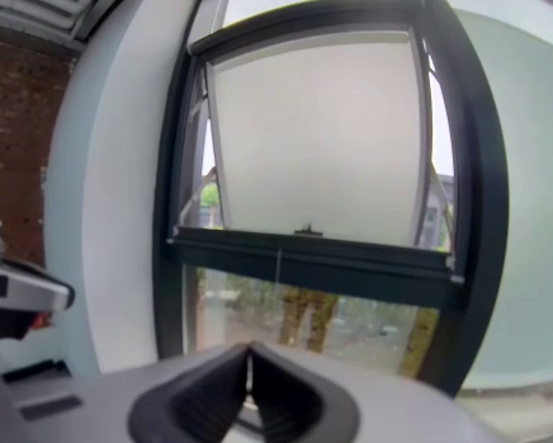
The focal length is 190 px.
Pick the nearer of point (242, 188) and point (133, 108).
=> point (133, 108)
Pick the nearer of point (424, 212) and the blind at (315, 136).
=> point (424, 212)
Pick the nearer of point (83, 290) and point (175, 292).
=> point (83, 290)
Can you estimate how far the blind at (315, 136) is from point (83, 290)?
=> about 91 cm
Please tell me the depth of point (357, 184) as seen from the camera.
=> about 68 cm
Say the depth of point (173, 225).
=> about 60 cm
